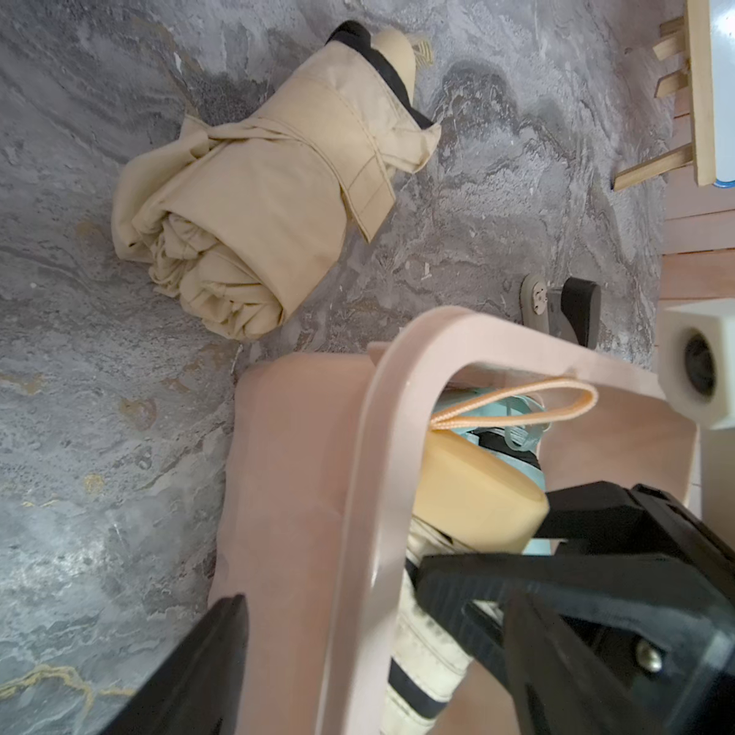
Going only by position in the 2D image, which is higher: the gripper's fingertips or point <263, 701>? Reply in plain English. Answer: The gripper's fingertips are higher in the 2D image.
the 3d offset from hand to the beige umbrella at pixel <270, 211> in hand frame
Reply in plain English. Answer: 0.041 m left, 0.070 m up and 0.105 m forward to reach the beige umbrella at pixel <270, 211>.
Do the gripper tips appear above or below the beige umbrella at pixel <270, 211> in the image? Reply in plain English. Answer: In the image, the gripper tips are below the beige umbrella at pixel <270, 211>.
